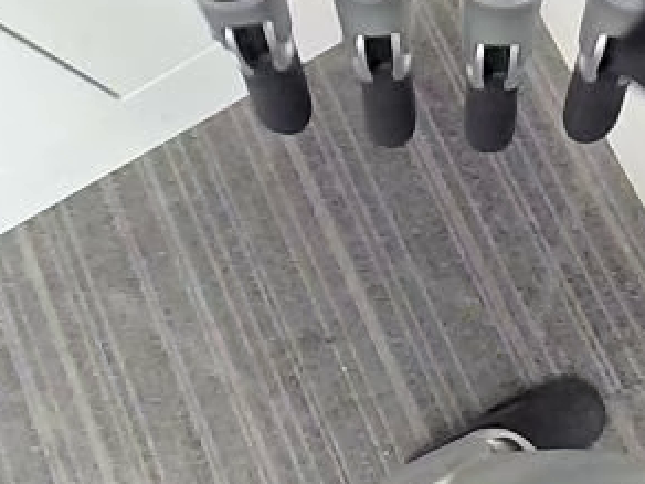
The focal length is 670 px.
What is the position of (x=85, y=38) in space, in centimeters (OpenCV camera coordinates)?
(-17.0, -15.3, 55.4)

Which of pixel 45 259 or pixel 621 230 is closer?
pixel 621 230

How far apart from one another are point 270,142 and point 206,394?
9.76 inches

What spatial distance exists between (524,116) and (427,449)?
312 mm

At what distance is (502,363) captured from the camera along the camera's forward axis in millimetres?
573

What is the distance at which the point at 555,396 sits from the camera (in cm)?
54.3

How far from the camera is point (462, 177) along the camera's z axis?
1.993 feet

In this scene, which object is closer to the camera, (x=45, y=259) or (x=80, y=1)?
(x=80, y=1)

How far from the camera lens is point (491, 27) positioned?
16.0cm

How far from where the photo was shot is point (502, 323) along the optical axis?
0.577 meters

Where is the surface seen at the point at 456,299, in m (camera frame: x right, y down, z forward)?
(0.120, 0.051, 0.597)

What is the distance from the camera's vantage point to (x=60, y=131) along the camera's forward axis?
664 millimetres

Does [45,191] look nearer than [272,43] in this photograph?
No

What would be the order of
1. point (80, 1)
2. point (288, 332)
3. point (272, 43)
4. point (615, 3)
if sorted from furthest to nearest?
point (288, 332)
point (80, 1)
point (272, 43)
point (615, 3)

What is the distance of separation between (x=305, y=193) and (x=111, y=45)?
20.4 centimetres

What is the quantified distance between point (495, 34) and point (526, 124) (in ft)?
1.480

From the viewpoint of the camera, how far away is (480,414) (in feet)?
1.893

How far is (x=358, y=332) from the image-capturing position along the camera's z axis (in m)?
0.630

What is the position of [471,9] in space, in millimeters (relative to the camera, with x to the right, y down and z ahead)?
(35, -55, 154)

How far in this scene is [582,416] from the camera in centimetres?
53.0

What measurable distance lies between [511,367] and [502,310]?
0.050 m

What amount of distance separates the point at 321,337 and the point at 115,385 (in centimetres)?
21.6

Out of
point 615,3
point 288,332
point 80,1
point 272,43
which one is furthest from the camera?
point 288,332
